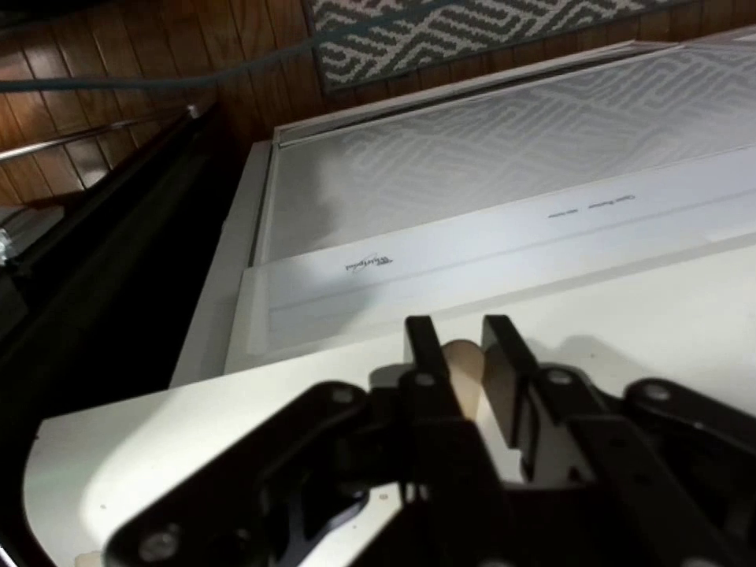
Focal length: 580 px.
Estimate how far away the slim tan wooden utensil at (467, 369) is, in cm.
18.3
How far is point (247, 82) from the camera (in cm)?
100.7
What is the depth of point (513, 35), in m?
0.993
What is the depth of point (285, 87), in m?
1.013
